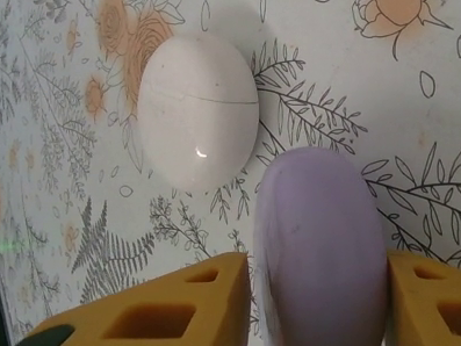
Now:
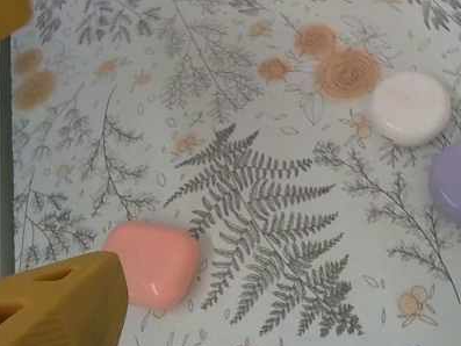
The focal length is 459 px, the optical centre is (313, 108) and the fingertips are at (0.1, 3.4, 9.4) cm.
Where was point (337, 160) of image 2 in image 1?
[172, 228]
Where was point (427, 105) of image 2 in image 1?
[188, 109]
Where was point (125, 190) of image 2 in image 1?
[55, 311]
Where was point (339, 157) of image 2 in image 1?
[173, 221]
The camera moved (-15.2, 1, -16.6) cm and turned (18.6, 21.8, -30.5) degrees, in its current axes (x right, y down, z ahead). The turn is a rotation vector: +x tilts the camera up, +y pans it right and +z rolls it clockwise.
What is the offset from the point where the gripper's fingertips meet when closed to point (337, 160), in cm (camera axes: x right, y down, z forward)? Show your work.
In image 1: (172, 228)
Lens distortion: small
Without the rotation = (172, 228) rotated by (-18.6, -21.8, 30.5) degrees = (-205, 270)
Parallax in x = -205 - 337 = -542 px
Pixels from centre = -205 - 313 = -518 px
Depth = (focal length × move right - pixels from centre × move ahead) / parallax = (459 × (-15.2) - (-518) × (-16.6)) / (-542) = (-6976.8 - 8598.8) / (-542) = -15575.6 / (-542) = 28.7 cm
Right of the camera = (x - centre x) × depth / focal length = (337 - 313) × 28.7 / 459 = 1.5 cm
Down from the camera = (y - centre y) × depth / focal length = (160 - 108) × 28.7 / 459 = 3.3 cm
Offset = (right, down, depth) - fingertips = (1.5, 3.3, 28.7) - (0.1, 3.4, 9.4) = (1.4, -0.1, 19.3) cm
Between the fingers? no
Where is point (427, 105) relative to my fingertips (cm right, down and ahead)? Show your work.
In image 1: (188, 109)
Lens distortion: small
Without the rotation = (188, 109) rotated by (-18.6, -21.8, 30.5) degrees = (-55, 138)
Parallax in x = -55 - 427 = -482 px
Pixels from centre = -55 - 313 = -368 px
Depth = (focal length × move right - pixels from centre × move ahead) / parallax = (459 × (-15.2) - (-368) × (-16.6)) / (-482) = (-6976.8 - 6108.8) / (-482) = -13085.6 / (-482) = 27.1 cm
Right of the camera = (x - centre x) × depth / focal length = (427 - 313) × 27.1 / 459 = 6.7 cm
Down from the camera = (y - centre y) × depth / focal length = (105 - 108) × 27.1 / 459 = -0.2 cm
Offset = (right, down, depth) - fingertips = (6.7, -0.2, 27.1) - (0.1, 3.4, 9.4) = (6.6, -3.6, 17.7) cm
Between the fingers? no
